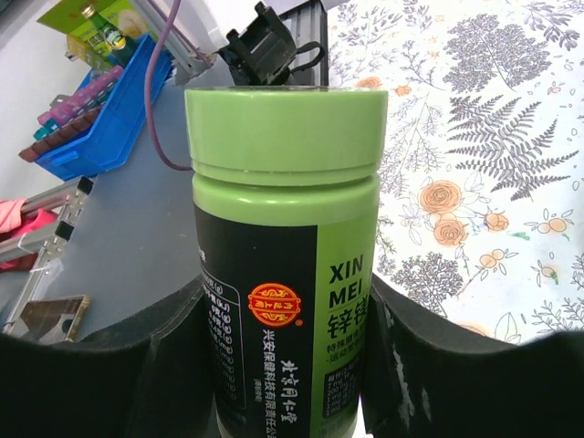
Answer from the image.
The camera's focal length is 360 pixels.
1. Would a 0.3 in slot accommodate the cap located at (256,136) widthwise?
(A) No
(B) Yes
(A)
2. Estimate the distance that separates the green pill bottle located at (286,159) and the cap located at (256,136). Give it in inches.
0.3 in.
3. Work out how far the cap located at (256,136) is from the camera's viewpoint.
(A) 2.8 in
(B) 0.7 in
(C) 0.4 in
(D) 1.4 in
(A)
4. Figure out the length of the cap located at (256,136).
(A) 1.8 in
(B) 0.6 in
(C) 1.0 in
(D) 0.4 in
(A)
